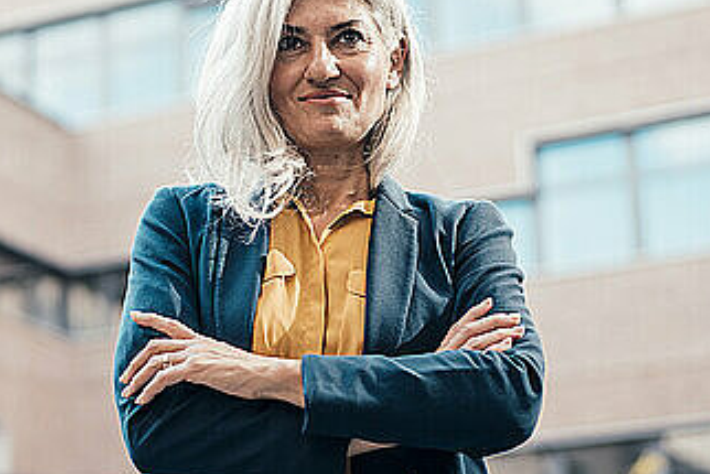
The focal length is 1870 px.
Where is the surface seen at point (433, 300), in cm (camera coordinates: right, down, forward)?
(6, 5, 140)

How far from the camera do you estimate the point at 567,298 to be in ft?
33.0

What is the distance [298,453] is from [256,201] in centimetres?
22

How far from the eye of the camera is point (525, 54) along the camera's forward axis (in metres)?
10.5

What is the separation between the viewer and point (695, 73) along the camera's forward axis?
10.1m

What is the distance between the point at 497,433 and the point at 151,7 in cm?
1064

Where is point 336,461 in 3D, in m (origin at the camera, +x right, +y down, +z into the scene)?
(-0.01, 0.15, 1.29)

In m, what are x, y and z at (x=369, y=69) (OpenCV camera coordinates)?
(0.01, -0.13, 1.42)

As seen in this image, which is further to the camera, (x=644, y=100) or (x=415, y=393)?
(x=644, y=100)

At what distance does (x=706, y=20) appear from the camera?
1005cm

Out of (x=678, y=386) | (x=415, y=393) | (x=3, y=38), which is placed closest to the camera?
(x=415, y=393)

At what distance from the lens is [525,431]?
1.34 metres

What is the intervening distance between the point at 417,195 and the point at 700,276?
858 centimetres

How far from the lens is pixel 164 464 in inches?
51.2

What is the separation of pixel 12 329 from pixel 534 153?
3.27 meters

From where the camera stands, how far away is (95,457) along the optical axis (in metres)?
11.4

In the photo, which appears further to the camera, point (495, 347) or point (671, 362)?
point (671, 362)

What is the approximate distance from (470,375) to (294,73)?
0.90ft

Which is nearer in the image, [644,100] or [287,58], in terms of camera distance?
[287,58]

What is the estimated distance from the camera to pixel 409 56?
1480 millimetres

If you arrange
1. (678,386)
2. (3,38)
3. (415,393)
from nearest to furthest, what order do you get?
(415,393) → (678,386) → (3,38)

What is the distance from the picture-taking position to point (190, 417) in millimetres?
1307

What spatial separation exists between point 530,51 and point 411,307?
9.20 metres
